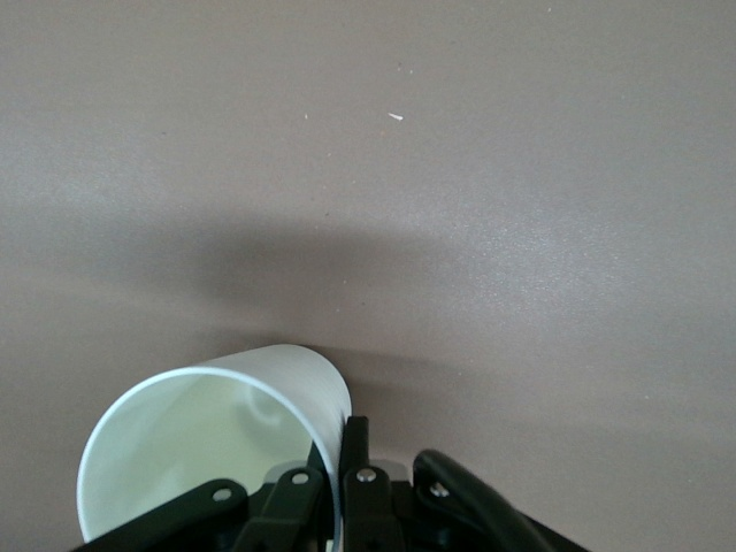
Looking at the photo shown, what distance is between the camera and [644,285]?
19.4 centimetres

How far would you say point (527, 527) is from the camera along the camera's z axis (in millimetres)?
95

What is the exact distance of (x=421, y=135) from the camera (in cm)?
19.6

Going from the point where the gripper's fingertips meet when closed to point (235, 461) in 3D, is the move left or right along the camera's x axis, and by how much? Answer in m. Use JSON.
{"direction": "left", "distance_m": 0.050}

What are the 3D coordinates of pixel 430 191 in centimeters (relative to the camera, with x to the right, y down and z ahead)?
(2.6, -3.8, 19.7)

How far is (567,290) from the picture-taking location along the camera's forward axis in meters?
0.195

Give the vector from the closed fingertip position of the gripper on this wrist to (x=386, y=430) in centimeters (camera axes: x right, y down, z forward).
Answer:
(1.8, 1.0, 3.8)

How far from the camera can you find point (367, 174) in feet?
0.650

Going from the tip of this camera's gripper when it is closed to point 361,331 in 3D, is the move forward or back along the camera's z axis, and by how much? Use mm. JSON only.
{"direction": "forward", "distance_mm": 37}

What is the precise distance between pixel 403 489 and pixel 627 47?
199 millimetres

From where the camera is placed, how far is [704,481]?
19.5cm

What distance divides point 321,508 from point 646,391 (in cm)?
15.7

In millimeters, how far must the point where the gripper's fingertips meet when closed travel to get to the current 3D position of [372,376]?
42

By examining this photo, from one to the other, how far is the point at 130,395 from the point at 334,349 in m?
0.088

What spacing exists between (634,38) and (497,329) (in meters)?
0.138

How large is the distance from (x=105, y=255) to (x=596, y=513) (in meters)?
0.254

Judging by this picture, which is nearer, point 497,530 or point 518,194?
point 497,530

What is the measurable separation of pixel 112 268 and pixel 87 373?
51 millimetres

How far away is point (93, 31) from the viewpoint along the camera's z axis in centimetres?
20.2

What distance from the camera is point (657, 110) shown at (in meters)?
0.190

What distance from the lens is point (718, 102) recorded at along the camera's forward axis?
0.189 meters

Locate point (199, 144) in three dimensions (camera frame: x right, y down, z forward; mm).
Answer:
(-78, -61, 201)

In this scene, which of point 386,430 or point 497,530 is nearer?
point 497,530

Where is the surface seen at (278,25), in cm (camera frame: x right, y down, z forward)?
(-4.1, -11.3, 19.7)
